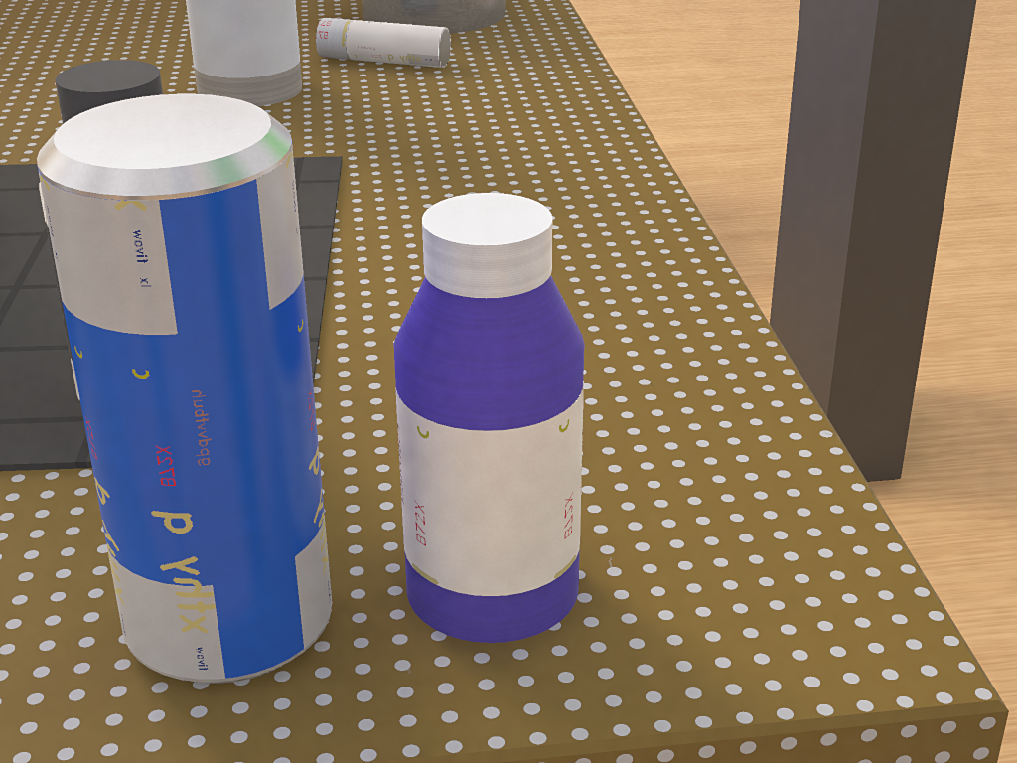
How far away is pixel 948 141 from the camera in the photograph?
5.183 feet

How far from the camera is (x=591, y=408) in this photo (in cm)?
46.0

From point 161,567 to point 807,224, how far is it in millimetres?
1524

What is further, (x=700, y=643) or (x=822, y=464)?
(x=822, y=464)

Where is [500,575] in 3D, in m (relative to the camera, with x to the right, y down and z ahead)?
(-0.002, 0.048, 0.352)

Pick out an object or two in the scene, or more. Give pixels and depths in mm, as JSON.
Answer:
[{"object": "can", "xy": [194, 377], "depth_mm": 302}, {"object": "battery", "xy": [383, 42], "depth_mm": 758}]

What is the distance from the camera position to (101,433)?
317 millimetres

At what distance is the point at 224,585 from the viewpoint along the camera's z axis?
0.33 meters

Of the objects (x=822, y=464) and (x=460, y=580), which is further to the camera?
(x=822, y=464)

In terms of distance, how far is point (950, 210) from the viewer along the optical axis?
2.54m

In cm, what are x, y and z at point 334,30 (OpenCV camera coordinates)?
(-9.3, -18.8, 76.5)

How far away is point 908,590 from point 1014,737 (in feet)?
3.77

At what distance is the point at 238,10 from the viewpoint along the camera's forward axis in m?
0.69

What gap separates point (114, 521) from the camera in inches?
12.98

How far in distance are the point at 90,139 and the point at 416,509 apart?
118 mm

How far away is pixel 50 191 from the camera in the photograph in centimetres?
29.1

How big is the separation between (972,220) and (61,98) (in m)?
2.30

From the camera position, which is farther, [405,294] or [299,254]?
[405,294]
